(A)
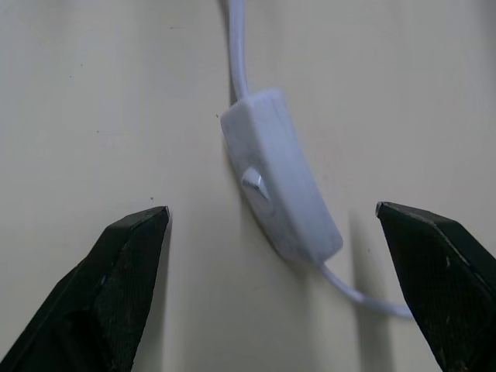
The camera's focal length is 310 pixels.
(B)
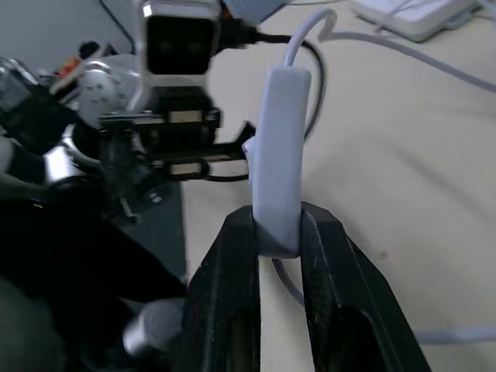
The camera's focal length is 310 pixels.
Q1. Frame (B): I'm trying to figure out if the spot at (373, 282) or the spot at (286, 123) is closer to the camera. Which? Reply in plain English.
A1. The spot at (373, 282) is closest.

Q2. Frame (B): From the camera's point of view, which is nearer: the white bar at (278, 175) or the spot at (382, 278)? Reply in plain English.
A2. That would be the spot at (382, 278).

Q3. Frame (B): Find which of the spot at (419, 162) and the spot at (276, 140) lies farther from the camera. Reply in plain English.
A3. The spot at (419, 162) is the farther one.

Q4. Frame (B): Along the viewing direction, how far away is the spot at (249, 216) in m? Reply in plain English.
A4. 0.086 m, roughly.

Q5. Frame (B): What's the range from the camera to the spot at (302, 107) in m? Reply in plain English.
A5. It's roughly 0.092 m from the lens.

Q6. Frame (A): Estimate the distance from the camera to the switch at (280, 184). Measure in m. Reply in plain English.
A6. 0.084 m from the camera.

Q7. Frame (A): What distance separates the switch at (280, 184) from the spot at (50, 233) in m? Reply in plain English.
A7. Roughly 0.073 m.

